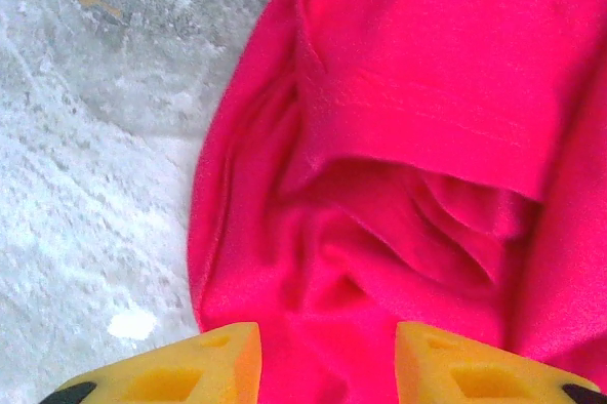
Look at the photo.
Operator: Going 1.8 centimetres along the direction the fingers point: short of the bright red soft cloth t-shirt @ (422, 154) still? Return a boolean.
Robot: true
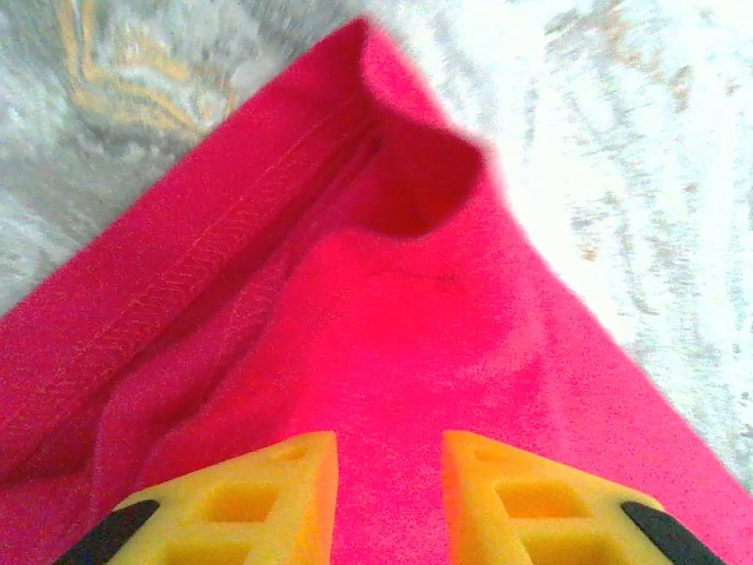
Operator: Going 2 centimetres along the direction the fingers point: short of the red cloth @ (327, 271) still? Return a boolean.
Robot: true
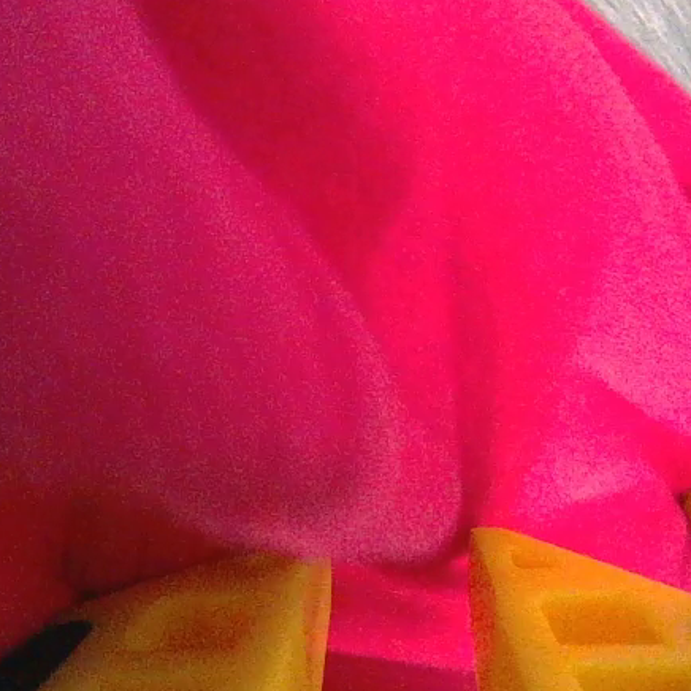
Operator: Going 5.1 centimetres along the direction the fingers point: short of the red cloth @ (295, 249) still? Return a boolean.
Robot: false
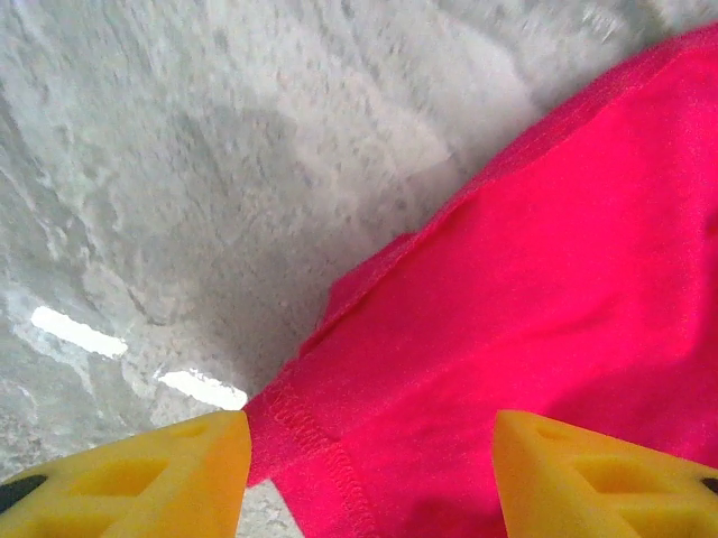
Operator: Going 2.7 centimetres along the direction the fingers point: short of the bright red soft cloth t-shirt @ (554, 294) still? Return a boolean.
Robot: true
